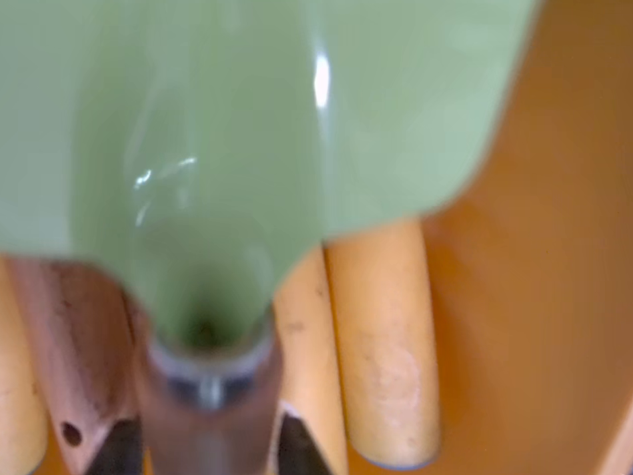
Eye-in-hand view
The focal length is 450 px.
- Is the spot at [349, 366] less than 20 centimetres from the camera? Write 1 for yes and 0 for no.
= 1
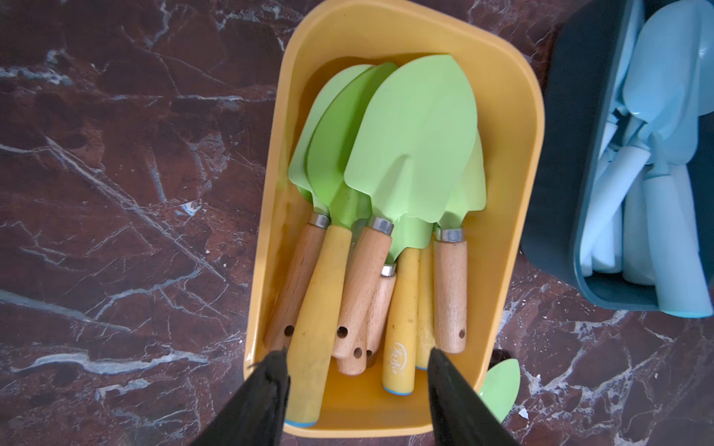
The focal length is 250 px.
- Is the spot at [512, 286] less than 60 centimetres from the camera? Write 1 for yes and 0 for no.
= 1
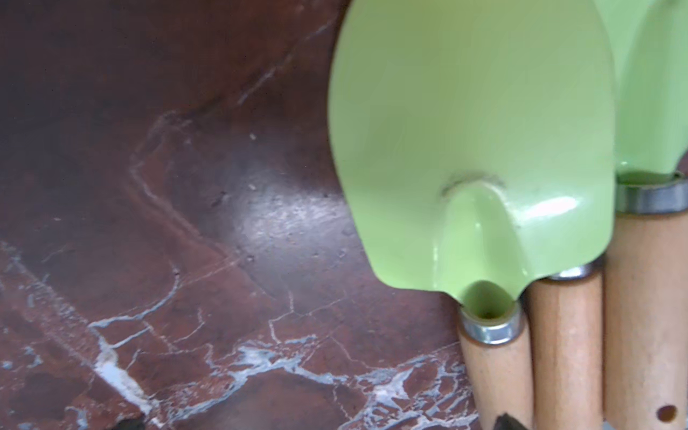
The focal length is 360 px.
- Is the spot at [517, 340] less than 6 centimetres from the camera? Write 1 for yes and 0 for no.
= 0
